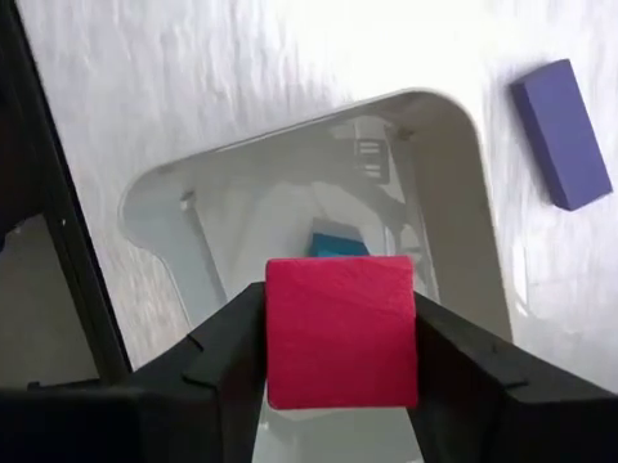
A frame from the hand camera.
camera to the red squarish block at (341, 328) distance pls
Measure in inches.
3.3 in, roughly.
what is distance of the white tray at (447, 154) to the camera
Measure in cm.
Estimated at 18.6 cm.
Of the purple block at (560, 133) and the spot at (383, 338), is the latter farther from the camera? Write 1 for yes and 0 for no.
0
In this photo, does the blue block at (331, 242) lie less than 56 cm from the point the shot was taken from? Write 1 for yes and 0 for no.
1
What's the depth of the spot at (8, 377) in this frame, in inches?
That's 46.2 in.
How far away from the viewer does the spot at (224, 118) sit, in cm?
Looks like 22.5 cm.
